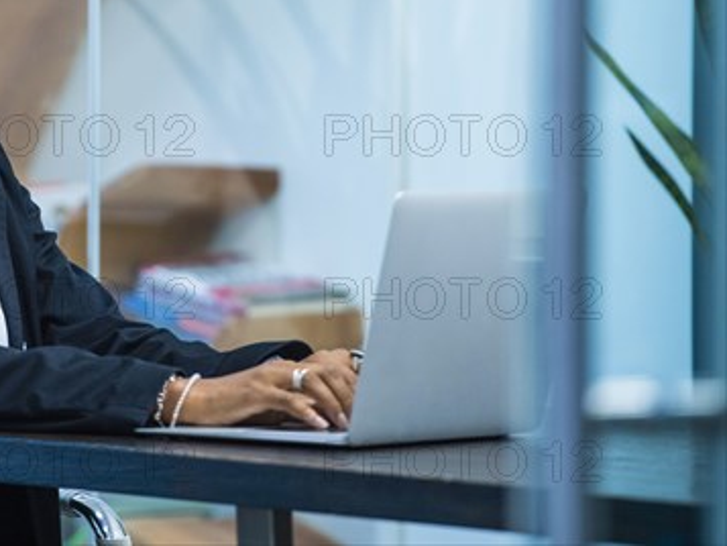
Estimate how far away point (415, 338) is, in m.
3.230
